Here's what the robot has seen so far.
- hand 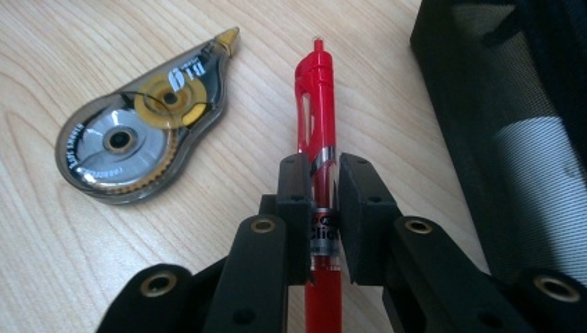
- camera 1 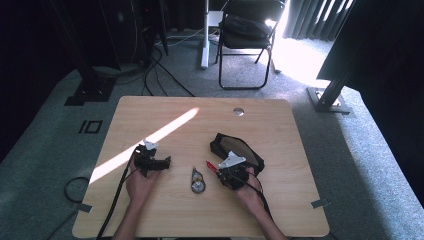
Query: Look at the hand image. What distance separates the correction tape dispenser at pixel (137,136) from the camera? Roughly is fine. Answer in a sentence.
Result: Seen from the camera, the correction tape dispenser at pixel (137,136) lies at a depth of 124 mm.
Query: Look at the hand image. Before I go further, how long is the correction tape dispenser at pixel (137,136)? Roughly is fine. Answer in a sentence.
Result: Taking its longest dimension, the correction tape dispenser at pixel (137,136) measures about 71 mm.
